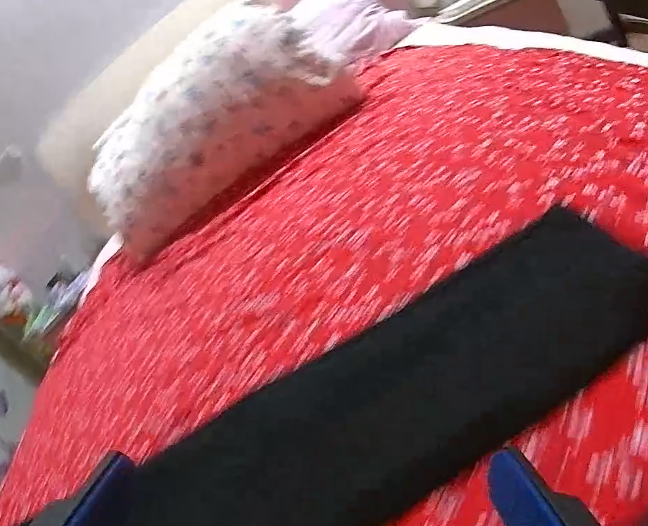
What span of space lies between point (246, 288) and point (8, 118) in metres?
1.658

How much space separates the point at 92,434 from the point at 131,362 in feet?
0.434

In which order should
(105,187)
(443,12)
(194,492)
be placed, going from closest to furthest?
(194,492) → (105,187) → (443,12)

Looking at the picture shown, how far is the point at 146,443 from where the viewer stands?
1.322 feet

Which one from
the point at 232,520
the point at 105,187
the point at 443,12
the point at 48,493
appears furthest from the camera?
the point at 443,12

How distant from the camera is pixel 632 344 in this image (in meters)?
0.186

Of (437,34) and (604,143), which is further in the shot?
(437,34)

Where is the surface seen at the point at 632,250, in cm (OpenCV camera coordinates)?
(19.5, -1.7, 22.6)

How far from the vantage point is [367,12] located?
3.936ft

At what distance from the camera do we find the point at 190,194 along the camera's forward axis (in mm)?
920

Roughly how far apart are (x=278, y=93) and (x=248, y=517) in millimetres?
787

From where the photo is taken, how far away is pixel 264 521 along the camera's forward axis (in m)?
0.240

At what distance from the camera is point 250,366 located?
0.394m

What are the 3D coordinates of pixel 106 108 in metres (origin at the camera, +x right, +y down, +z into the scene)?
(-0.788, -0.601, 1.393)

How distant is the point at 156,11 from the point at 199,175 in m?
0.947

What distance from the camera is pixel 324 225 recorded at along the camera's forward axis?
528 mm

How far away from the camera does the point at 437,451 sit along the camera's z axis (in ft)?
0.695

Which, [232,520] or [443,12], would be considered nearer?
[232,520]

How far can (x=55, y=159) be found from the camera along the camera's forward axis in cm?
146.3

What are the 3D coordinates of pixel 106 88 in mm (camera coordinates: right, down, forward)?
(-785, -679, 1377)

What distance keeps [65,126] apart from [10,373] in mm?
1179

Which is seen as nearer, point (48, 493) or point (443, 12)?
point (48, 493)

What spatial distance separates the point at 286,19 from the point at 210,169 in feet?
1.237
